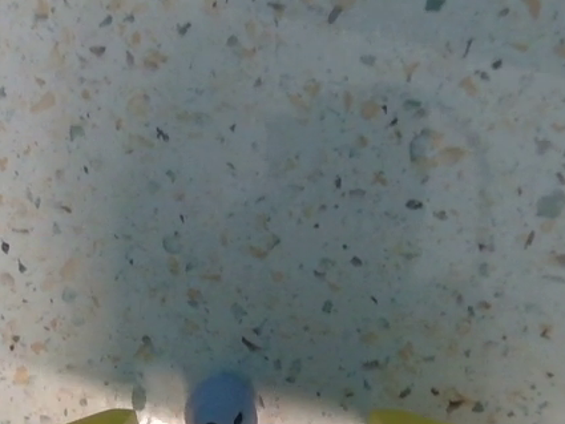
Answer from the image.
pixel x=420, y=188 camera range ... 93 mm
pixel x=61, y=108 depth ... 98 mm
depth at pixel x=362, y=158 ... 94 mm
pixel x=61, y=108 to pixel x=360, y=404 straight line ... 81 mm
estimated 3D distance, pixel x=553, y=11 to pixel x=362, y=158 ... 38 mm
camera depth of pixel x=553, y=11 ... 88 mm
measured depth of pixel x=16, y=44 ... 98 mm
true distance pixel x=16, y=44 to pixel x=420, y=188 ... 80 mm
